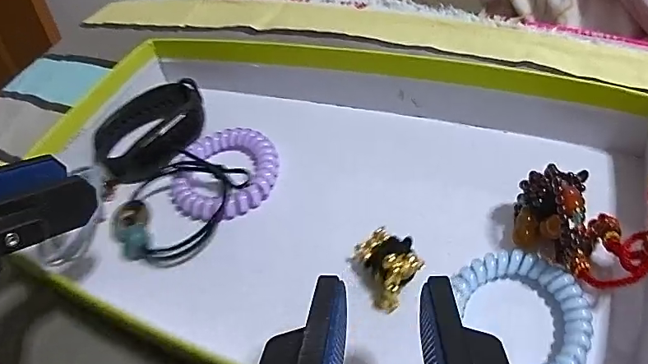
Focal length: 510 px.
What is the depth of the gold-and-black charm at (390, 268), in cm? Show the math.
Actual span ≈ 2.4 cm
Edge pixels: (371, 232), (402, 290)
Apparent span = √((402 − 371)² + (290 − 232)²) = 66 px
Distance = focal length × actual span ÷ apparent span = 510 × 2.4 ÷ 66 = 18.5 cm
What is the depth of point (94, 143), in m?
0.243
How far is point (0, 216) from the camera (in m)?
0.127
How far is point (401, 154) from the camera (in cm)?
22.8
